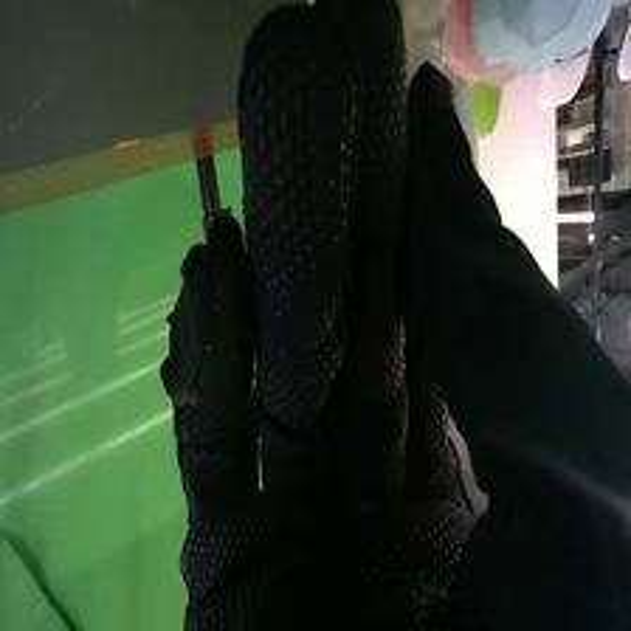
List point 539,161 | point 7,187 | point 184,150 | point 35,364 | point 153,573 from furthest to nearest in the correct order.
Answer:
point 539,161, point 153,573, point 35,364, point 184,150, point 7,187

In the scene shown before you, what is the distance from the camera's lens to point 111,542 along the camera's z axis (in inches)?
46.41

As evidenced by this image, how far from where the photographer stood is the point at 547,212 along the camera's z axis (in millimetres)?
2824

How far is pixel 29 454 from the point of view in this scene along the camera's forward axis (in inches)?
40.82

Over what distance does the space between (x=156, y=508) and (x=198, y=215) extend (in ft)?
2.18

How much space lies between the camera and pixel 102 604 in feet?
3.90

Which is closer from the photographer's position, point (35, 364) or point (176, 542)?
point (35, 364)

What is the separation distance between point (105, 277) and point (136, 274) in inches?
3.65

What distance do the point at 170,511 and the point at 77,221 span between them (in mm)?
684

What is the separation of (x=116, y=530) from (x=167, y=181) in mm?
758

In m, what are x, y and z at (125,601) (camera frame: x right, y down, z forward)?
(-0.749, 0.628, 1.222)

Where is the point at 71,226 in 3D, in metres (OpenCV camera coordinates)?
(-0.792, -0.157, 1.012)

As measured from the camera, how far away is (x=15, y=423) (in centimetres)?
101.2

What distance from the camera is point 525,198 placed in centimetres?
266.0

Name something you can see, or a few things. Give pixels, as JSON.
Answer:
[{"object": "green leaf", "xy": [485, 105]}]

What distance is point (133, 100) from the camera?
21.5 cm

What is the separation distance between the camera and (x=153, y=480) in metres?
1.22

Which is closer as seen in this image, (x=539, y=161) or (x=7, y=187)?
(x=7, y=187)
